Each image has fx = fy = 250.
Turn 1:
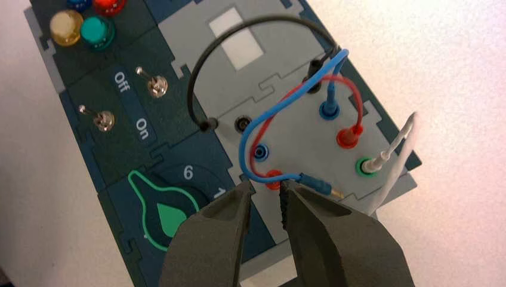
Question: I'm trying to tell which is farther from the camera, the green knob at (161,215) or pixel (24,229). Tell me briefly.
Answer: Pixel (24,229) is more distant.

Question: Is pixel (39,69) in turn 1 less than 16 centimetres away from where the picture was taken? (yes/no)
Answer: No.

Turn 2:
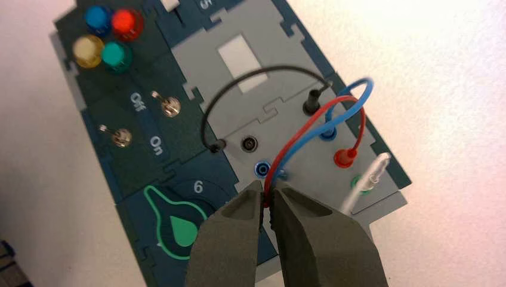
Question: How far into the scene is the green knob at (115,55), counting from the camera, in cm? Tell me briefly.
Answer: About 22.9 centimetres.

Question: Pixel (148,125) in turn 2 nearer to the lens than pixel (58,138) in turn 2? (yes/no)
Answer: Yes.

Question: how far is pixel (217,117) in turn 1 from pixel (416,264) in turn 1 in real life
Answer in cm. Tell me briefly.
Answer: Around 21.8 centimetres.

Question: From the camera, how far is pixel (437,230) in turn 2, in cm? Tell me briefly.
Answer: Its depth is about 23.8 centimetres.

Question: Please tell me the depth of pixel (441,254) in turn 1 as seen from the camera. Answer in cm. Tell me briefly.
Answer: It's 22.2 centimetres away.

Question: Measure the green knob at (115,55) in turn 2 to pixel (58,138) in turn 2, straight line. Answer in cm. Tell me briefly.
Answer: 19.8 centimetres or so.

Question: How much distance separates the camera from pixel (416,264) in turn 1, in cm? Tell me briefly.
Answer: I'd say 22.5 centimetres.

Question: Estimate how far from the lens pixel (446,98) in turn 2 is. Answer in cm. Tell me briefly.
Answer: About 25.1 centimetres.

